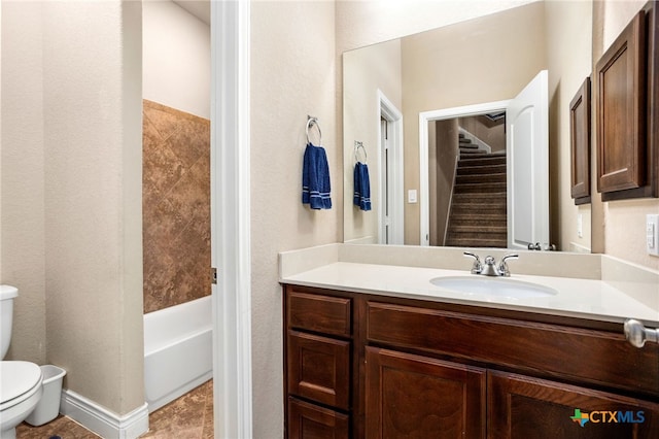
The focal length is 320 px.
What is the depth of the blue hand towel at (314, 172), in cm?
158.1
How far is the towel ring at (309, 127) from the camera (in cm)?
165.6
